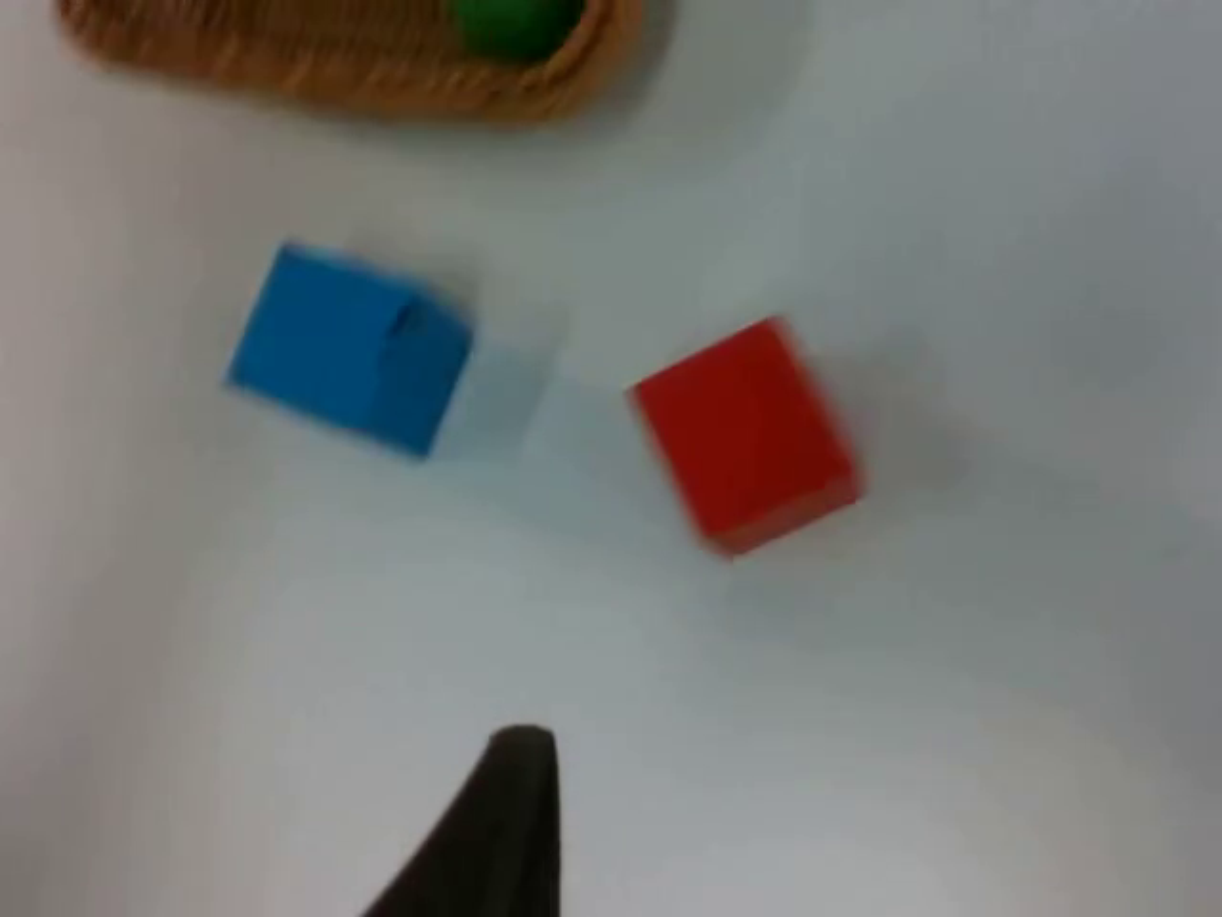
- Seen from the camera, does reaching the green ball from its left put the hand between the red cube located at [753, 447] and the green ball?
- no
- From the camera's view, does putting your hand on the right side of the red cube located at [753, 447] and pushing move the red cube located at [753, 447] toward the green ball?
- yes
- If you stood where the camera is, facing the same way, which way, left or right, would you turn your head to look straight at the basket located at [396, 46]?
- left
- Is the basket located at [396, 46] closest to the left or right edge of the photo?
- left
